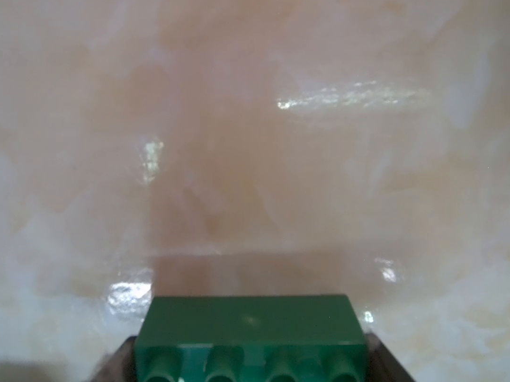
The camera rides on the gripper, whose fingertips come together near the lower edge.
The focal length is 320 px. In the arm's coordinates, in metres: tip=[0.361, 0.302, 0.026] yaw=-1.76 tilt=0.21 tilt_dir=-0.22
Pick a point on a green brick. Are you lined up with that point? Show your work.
Green brick: pixel (251, 332)
Going straight down, the gripper lands at: (247, 358)
Error right in the image: about 0.001 m
Error up in the image: about 0.011 m
Image right, in the arm's axes = (cos(yaw), sin(yaw)) = (cos(-1.76), sin(-1.76)) = (-0.188, -0.982)
Image up, in the arm's axes = (-sin(yaw), cos(yaw)) = (0.982, -0.188)
Move = error right * image right + error up * image up = 0.001 * (-0.188, -0.982) + 0.011 * (0.982, -0.188) = (0.011, -0.003) m
New position = tip + move = (0.361, 0.302) + (0.011, -0.003) = (0.372, 0.299) m
Distance to move = sqrt(0.011^2 + (-0.003)^2) = 0.011 m
Lined up (within 0.02 m)? 0.011 < 0.02, so yes
